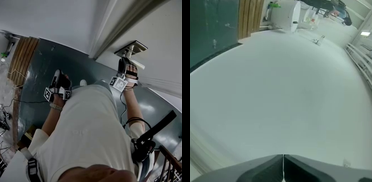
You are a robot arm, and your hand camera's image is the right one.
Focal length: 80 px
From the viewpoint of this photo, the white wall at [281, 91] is 638 mm away.
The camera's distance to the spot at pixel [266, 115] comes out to 479 mm.
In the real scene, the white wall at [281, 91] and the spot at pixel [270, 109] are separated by 180 mm, point to point.
